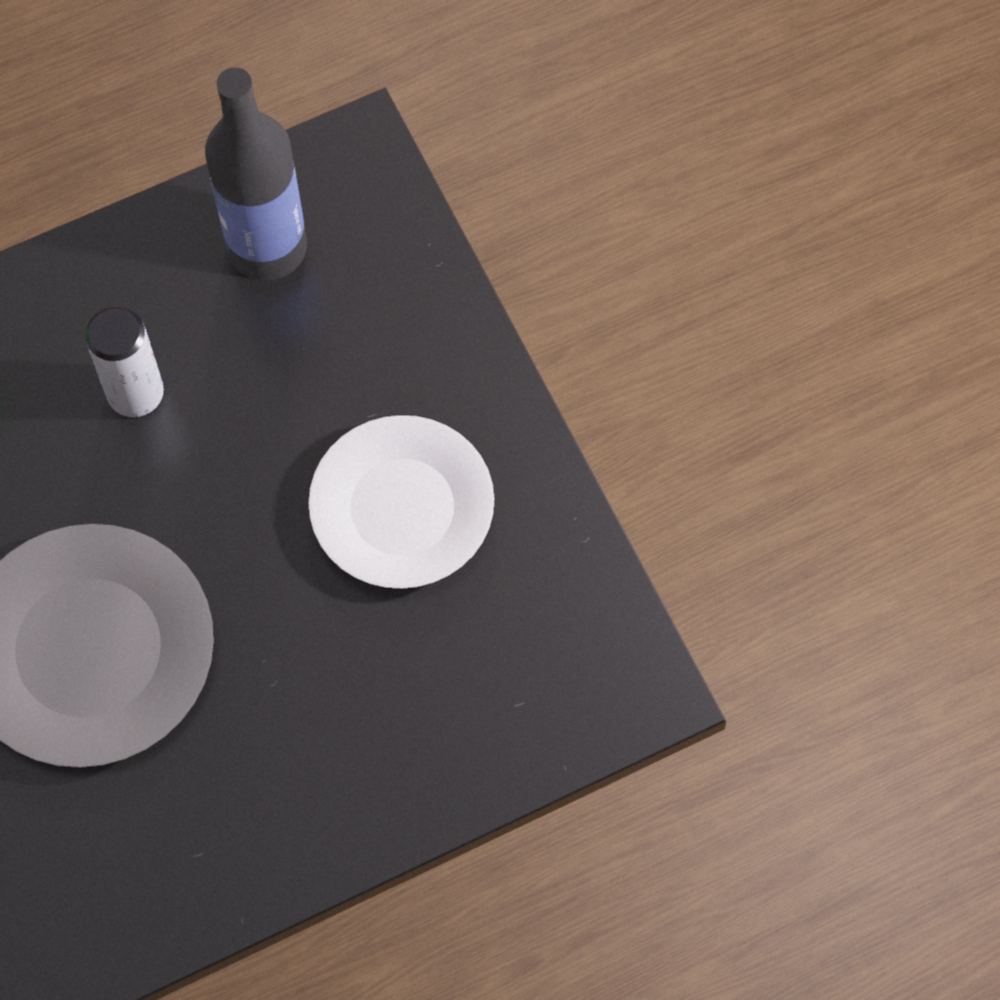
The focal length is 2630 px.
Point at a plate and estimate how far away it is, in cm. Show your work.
Location: (401, 501)
Edges: (309, 502), (493, 502)
Size in the image = 493 - 309 = 184 px
Physical size ≈ 16.7 cm
Distance from the camera = focal length × physical size / size in the image = 2630 × 16.7 / 184 = 238.7 cm
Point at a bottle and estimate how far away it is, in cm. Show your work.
Location: (254, 184)
Edges: (211, 183), (293, 164)
Size in the image = √((293 - 211)² + (183 - 164)²) = 84 px
Physical size ≈ 7.5 cm
Distance from the camera = focal length × physical size / size in the image = 2630 × 7.5 / 84 = 234.8 cm
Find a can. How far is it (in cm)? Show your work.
Location: (124, 361)
Edges: (97, 371), (152, 352)
Size in the image = √((152 - 97)² + (371 - 352)²) = 58 px
Physical size ≈ 5.1 cm
Distance from the camera = focal length × physical size / size in the image = 2630 × 5.1 / 58 = 231.3 cm
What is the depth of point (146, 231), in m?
2.509
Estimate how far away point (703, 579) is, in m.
3.097
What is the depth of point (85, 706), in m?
2.333
